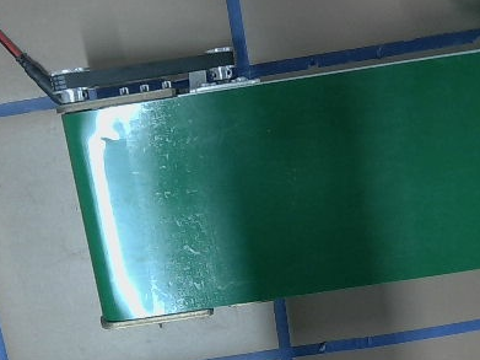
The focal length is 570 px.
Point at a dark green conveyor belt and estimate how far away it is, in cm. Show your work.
Location: (474, 160)
Opposite edges: (340, 72), (372, 283)
Size in pixels = √((372 - 340)² + (283 - 72)²) = 213 px
Actual size ≈ 14.6 cm
Distance from the camera = focal length · actual size / size in pixels = 570 · 14.6 / 213 = 39.1 cm
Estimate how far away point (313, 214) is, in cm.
38.9
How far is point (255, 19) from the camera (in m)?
0.433
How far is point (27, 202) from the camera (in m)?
0.459
